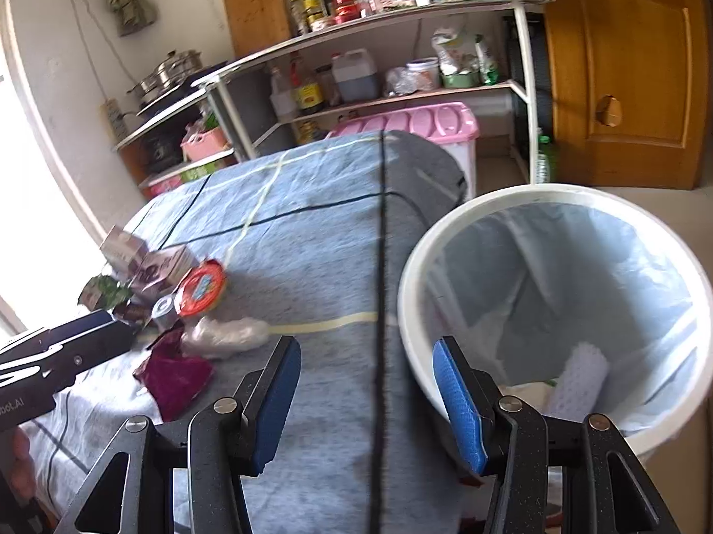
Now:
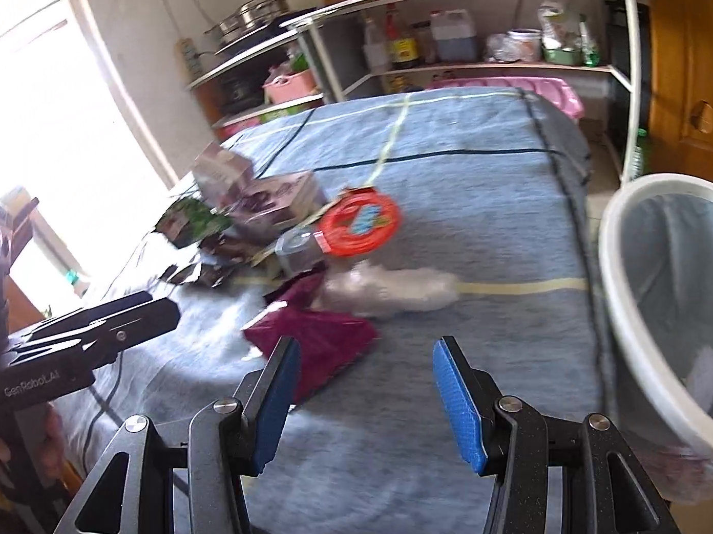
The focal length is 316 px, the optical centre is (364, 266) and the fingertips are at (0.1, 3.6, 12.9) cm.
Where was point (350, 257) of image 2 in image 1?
[193, 315]
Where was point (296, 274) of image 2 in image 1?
[163, 331]
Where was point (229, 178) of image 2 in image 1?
[128, 256]
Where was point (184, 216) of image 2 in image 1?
[98, 290]
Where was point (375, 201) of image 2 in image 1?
[210, 271]
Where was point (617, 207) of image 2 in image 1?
[432, 237]
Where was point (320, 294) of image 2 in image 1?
[181, 343]
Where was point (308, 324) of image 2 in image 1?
[173, 367]
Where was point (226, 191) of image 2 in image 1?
[127, 267]
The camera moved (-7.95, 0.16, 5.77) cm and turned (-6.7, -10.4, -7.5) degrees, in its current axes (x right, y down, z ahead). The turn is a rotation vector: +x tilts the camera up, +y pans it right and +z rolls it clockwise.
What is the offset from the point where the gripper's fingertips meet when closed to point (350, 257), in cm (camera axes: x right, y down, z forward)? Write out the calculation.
Same point in image 1: (193, 315)
Lens distortion: too large to triangulate
Depth by eye ≈ 16.7 cm
Right of the camera = (x - centre x) · depth / focal length = (350 - 364) · 16.7 / 316 = -0.7 cm
Down from the camera = (y - centre y) · depth / focal length = (257 - 266) · 16.7 / 316 = -0.5 cm
From the fingertips = (right, down, depth) - fingertips = (-0.7, -0.5, 16.7) - (0.1, 3.6, 12.9) = (-0.8, -4.1, 3.8) cm
Between the fingers? no
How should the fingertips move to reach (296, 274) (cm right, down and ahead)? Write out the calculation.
Same point in image 1: (163, 331)
Lens distortion: too large to triangulate
Depth by eye ≈ 18.1 cm
Right of the camera = (x - centre x) · depth / focal length = (296 - 364) · 18.1 / 316 = -3.9 cm
Down from the camera = (y - centre y) · depth / focal length = (274 - 266) · 18.1 / 316 = 0.5 cm
From the fingertips = (right, down, depth) - fingertips = (-3.9, 0.5, 18.1) - (0.1, 3.6, 12.9) = (-4.0, -3.1, 5.2) cm
Between the fingers? no
